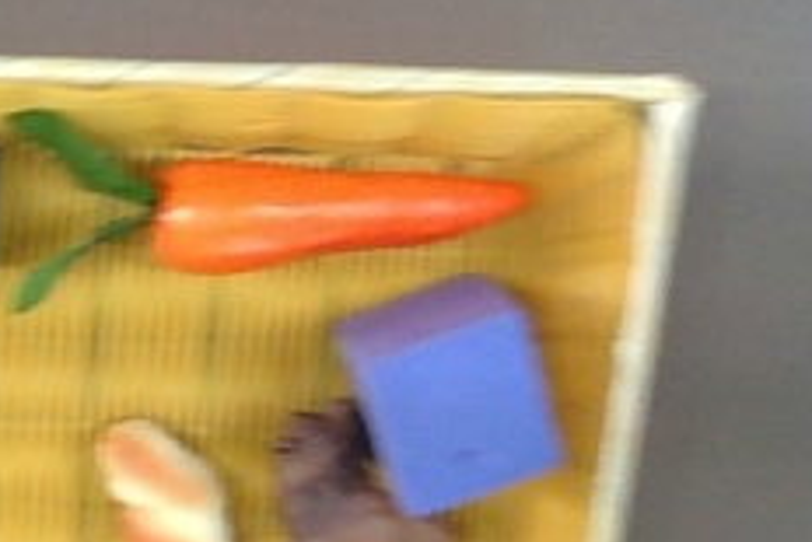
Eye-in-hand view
(1) Set the gripper width for the purple block: how wide is it (m)?
Solution: Approximately 0.064m.
(2) i need the depth for the carrot at (218, 211)
Measure in m.
Solution: Approximately 0.480m.
(3) Find the depth of the purple block. Measure in m.
Solution: Approximately 0.476m.
